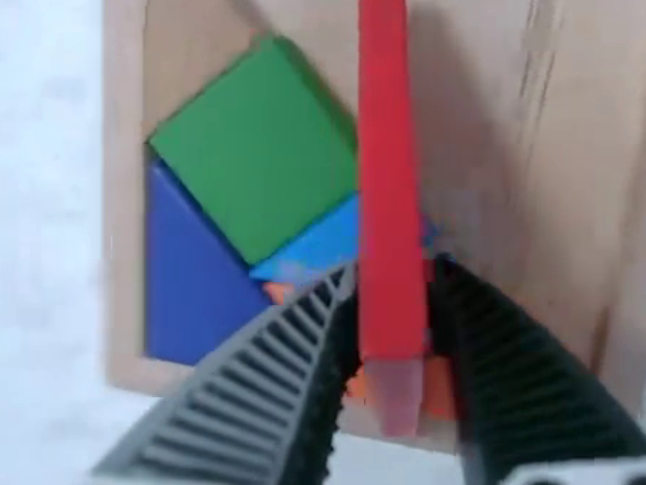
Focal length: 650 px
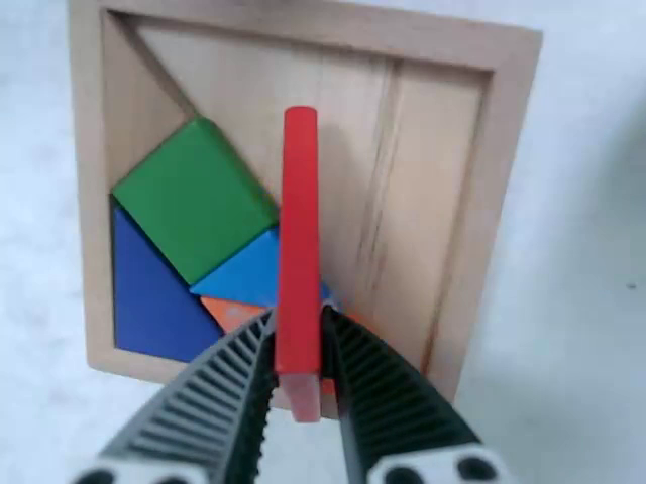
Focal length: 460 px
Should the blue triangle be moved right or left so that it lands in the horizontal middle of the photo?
Right.

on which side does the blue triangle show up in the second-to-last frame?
Left.

